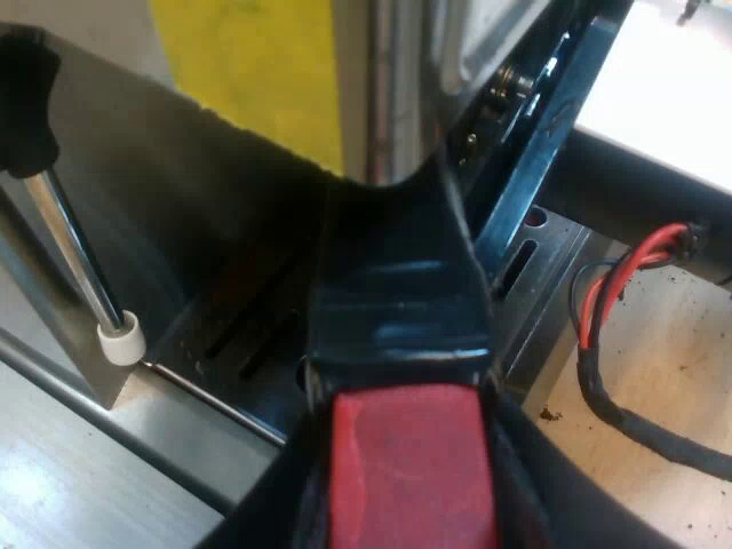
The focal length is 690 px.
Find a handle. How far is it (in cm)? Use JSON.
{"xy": [400, 458], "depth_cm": 8.9}
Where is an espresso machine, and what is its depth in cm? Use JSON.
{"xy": [172, 217], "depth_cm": 22.9}
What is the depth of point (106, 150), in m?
0.187
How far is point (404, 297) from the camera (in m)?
0.098
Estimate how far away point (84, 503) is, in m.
0.233
